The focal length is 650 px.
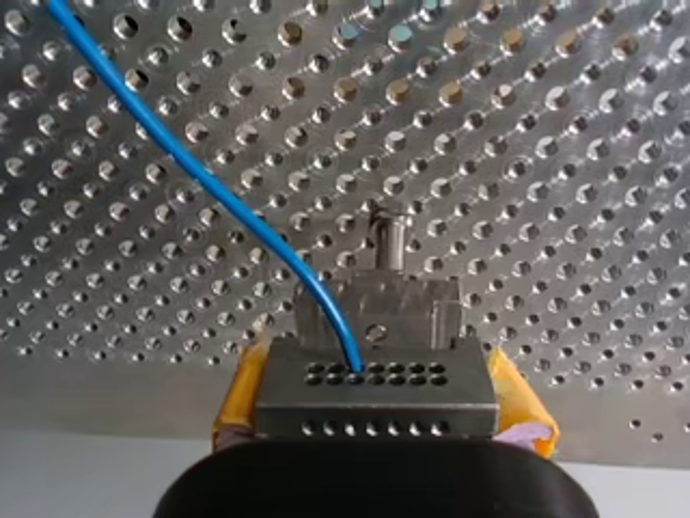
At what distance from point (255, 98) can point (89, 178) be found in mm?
84

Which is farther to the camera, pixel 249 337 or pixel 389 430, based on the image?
pixel 249 337

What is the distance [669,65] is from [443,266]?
120 mm

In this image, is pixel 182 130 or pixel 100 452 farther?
pixel 100 452

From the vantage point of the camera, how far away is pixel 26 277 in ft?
1.05

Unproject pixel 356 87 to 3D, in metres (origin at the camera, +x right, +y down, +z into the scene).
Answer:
(0.005, -0.065, 0.250)

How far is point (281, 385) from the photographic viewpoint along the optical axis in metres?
0.11

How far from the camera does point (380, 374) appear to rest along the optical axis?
11.5 cm

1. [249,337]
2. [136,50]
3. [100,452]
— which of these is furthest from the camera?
[100,452]

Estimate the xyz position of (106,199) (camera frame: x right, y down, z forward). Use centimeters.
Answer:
(-10.4, -2.6, 28.9)

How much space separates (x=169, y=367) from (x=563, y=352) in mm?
206

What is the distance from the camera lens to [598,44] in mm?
232

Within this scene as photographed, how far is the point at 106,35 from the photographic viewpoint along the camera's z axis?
0.25 m

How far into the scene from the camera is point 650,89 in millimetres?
240

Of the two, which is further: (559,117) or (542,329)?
(542,329)

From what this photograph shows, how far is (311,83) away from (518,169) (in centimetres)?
9.0

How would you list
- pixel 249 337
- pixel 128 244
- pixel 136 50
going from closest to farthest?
pixel 136 50
pixel 128 244
pixel 249 337

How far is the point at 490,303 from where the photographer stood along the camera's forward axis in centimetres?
30.5

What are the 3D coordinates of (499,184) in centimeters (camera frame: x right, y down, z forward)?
(6.4, -3.1, 26.9)

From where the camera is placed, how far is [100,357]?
0.35 meters

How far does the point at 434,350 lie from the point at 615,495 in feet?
1.06

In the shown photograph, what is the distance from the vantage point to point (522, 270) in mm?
295

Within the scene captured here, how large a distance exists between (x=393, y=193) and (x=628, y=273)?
0.11m
